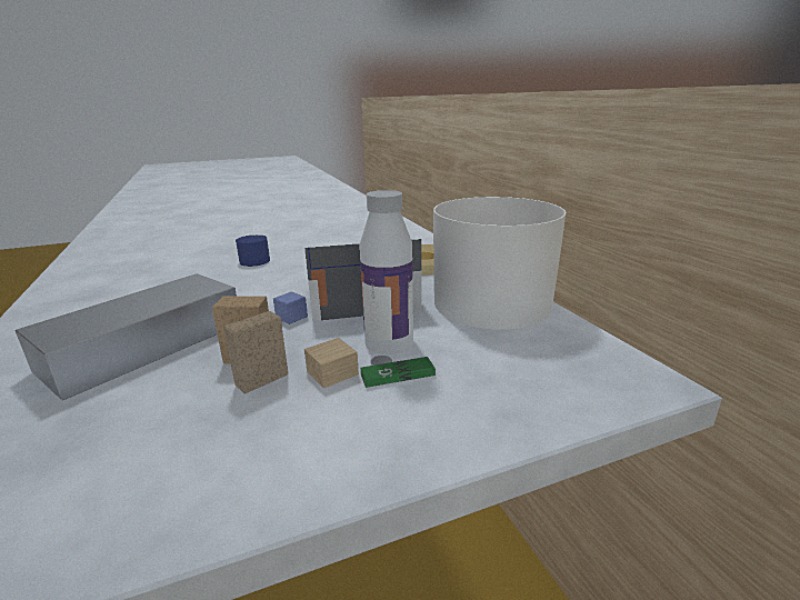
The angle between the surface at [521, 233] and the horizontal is 90°.
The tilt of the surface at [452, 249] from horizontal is 89°.
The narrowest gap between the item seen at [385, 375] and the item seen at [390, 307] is 25 millimeters.
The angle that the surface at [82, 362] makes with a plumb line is 0°.
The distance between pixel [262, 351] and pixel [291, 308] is 113 millimeters.
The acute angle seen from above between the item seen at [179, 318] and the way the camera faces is 38°.
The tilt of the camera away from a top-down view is 66°.
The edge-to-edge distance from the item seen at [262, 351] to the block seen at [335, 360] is 15 millimeters.
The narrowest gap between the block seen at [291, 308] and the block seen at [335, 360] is 93 millimeters.
